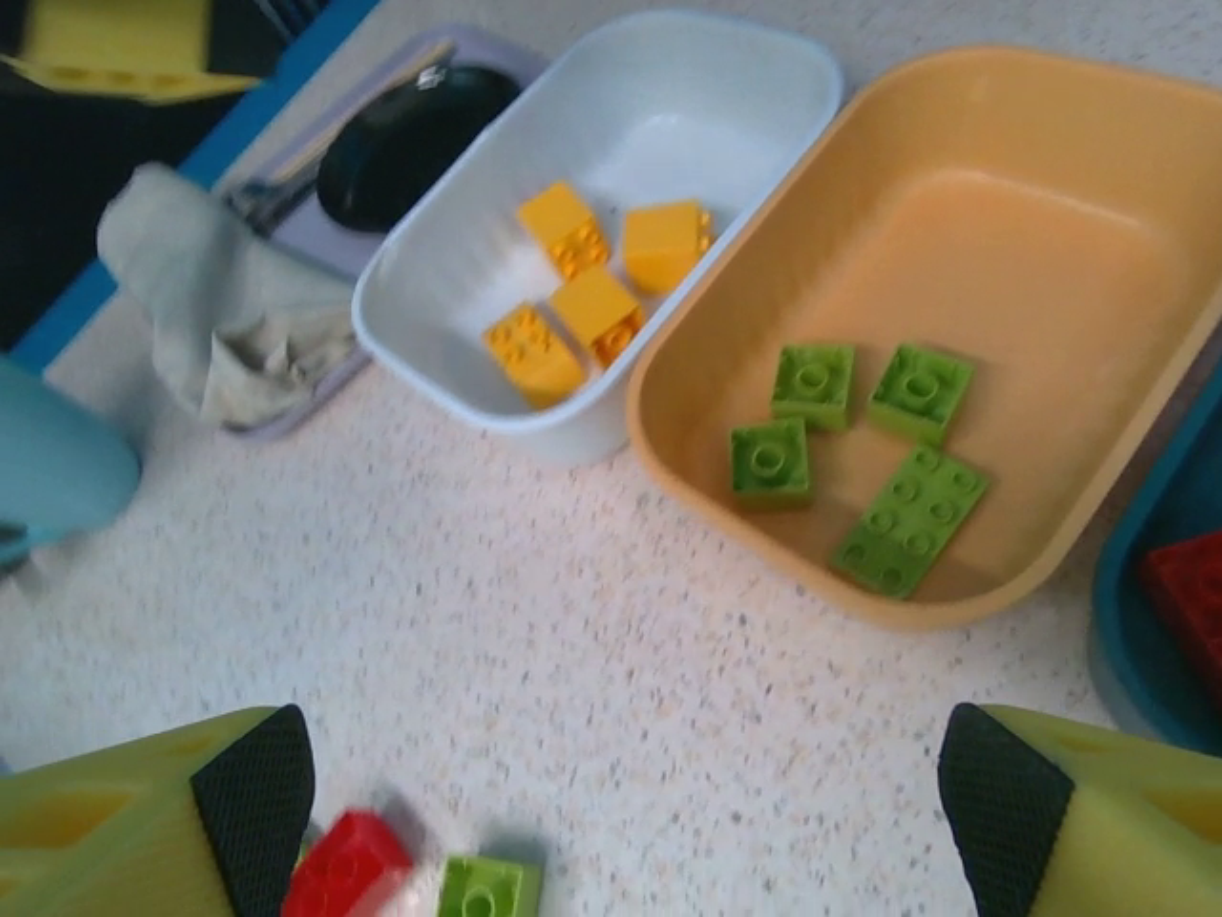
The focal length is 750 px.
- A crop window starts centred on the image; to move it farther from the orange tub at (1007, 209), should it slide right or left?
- left
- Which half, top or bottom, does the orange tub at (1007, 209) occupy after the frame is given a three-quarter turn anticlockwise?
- bottom
